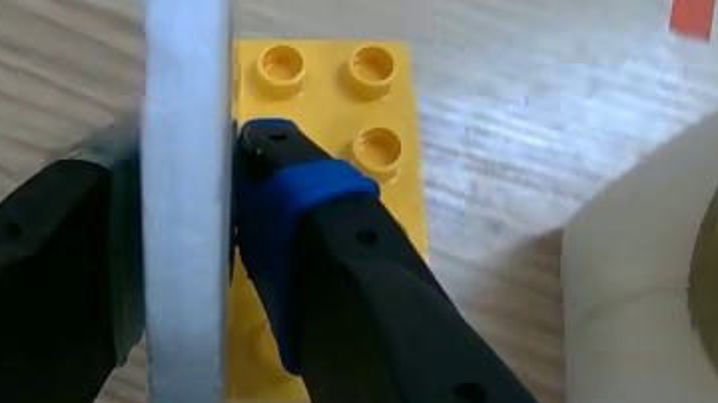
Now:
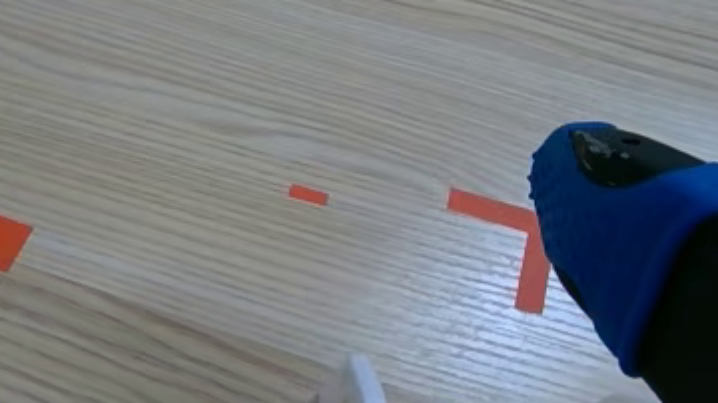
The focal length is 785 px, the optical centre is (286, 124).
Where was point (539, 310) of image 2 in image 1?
[705, 33]
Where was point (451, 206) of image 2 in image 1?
out of view
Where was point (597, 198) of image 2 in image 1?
on the gripper
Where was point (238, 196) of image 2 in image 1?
out of view
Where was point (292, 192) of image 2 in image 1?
out of view
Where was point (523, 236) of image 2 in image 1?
out of view
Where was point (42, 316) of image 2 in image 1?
out of view
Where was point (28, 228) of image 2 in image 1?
out of view
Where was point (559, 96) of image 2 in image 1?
out of view
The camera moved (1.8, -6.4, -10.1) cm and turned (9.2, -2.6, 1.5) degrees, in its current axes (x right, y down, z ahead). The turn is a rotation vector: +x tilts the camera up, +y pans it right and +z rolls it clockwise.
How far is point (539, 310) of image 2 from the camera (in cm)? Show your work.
Same point in image 1: (705, 33)
Lens distortion: small
Corrected for the turn = (705, 33) rotated by (-9.2, 2.6, -1.5) degrees = (748, 147)
Parallax in x = 748 - 539 = 209 px
Pixels from centre = 748 - 286 = 462 px
Depth = (focal length * move right - pixels from centre * move ahead) / parallax = (785 * 1.8 - 462 * (-10.1)) / 209 = (1413 - (-4666.2)) / 209 = 6079.2 / 209 = 29.1 cm
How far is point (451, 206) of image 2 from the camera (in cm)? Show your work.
Same point in image 1: out of view, so can't triangulate
Estimated depth ~ 31.1 cm
